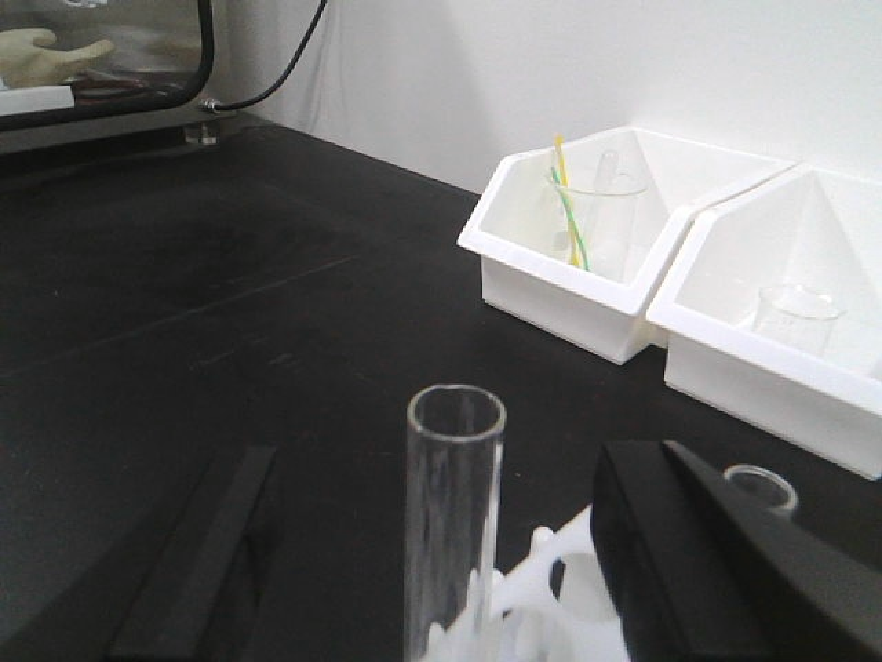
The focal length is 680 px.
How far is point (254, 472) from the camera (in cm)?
10.1
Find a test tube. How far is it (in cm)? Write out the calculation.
Pixel: (455, 419)
Opposite edges: (405, 522), (496, 524)
Apparent span = √((496 − 405)² + (524 − 522)²) = 91 px
True span ≈ 2.0 cm
Distance from the camera = focal length × true span ÷ apparent span = 680 × 2.0 ÷ 91 = 14.9 cm
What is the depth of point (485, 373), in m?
0.510
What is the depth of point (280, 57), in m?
0.998
